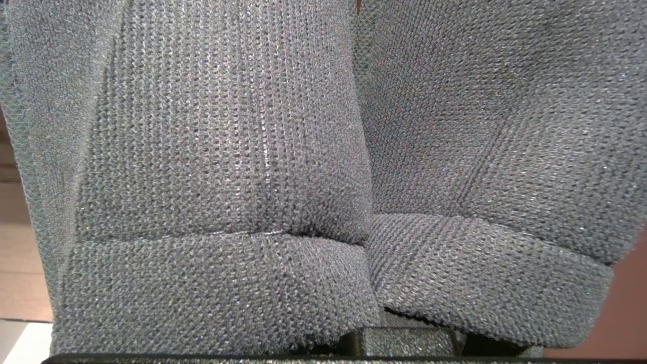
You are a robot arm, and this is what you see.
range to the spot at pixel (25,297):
0.682 m
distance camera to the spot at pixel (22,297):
0.682 m
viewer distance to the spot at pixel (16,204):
0.823 m
